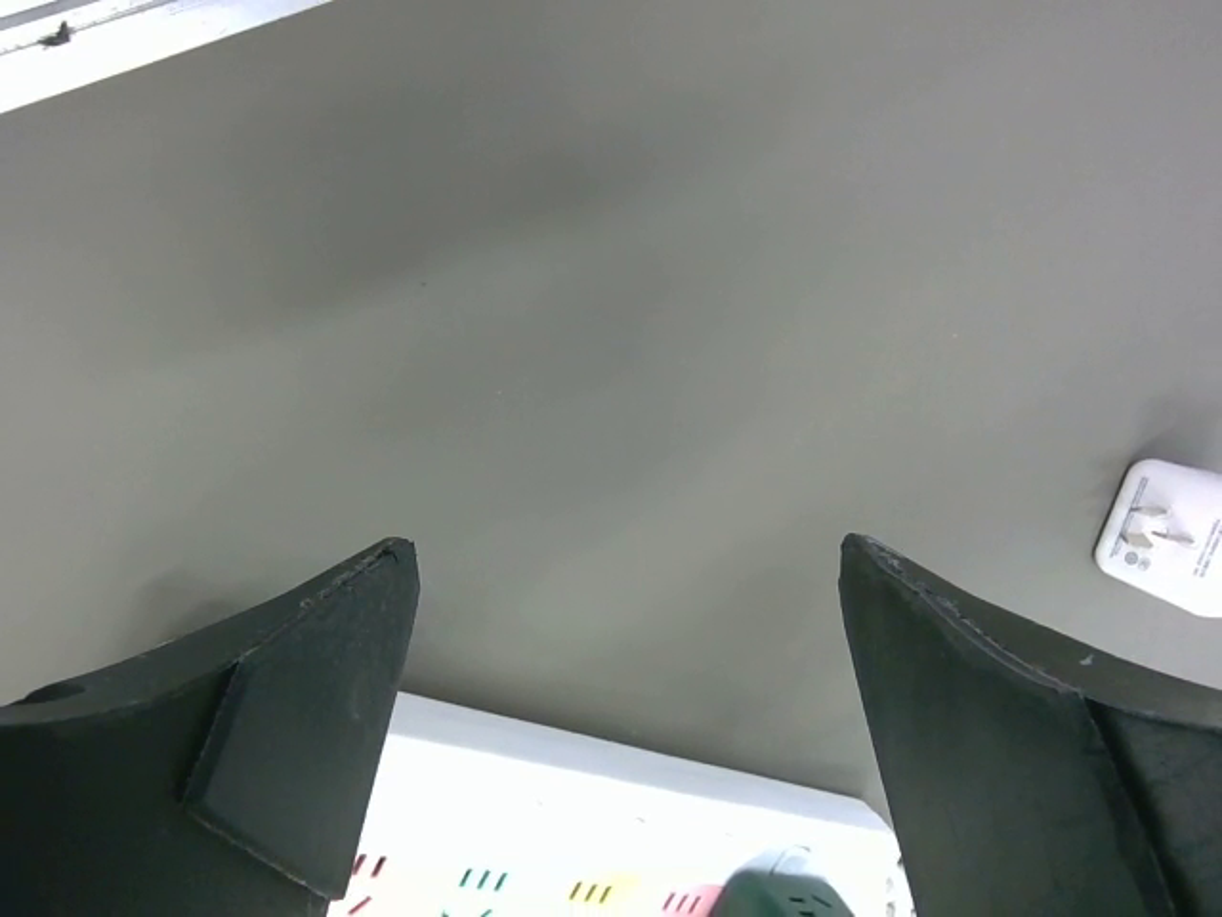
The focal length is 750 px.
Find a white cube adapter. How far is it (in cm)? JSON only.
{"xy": [1165, 533], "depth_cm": 32.5}
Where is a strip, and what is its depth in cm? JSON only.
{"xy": [573, 793], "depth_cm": 24.3}
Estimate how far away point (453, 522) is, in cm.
22.9
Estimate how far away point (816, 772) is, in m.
0.326
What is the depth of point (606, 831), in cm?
25.3
